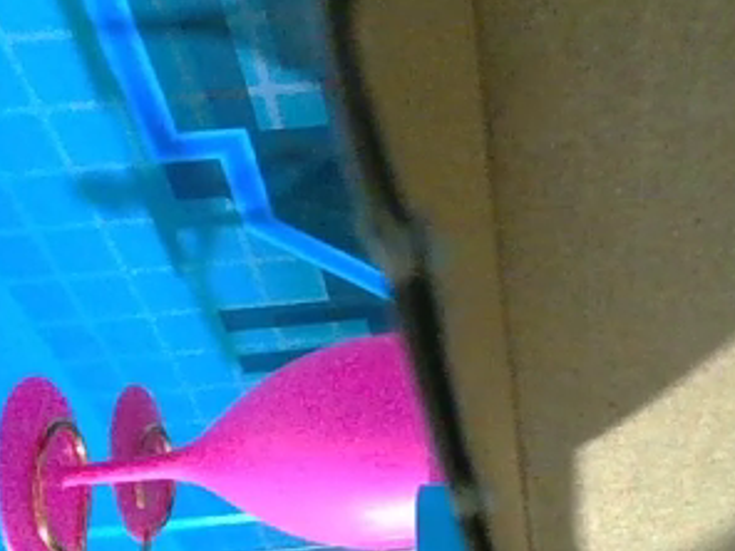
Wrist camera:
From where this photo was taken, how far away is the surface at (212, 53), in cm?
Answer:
45.9 cm.
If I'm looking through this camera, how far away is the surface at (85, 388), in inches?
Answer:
25.5 in.
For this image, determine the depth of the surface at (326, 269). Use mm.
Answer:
563 mm.
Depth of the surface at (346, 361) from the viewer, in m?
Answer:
0.351 m.
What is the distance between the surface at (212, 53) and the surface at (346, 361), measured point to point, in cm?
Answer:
17.8 cm.
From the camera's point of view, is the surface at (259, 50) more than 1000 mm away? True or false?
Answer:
False.
